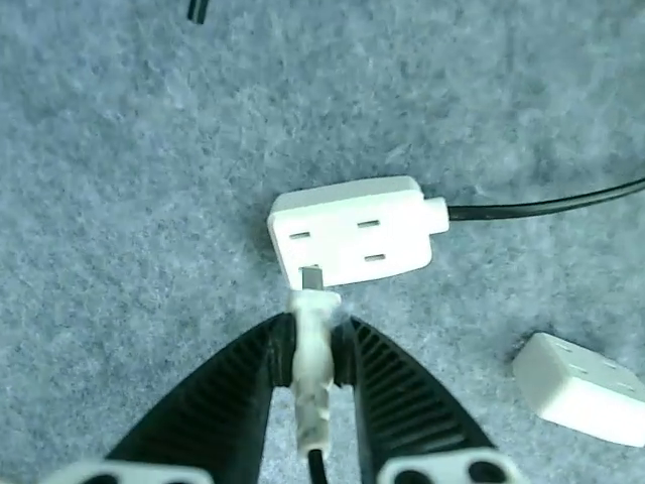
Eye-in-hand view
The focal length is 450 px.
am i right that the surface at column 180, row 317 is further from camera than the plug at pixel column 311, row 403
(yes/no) yes
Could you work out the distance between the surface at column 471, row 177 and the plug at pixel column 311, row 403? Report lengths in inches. approximately 3.6 in
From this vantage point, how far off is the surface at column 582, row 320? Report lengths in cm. approximately 17.9 cm
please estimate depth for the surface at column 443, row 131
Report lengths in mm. approximately 151 mm
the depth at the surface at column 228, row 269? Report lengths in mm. approximately 167 mm
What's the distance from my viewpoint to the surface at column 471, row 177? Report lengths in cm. approximately 15.7 cm
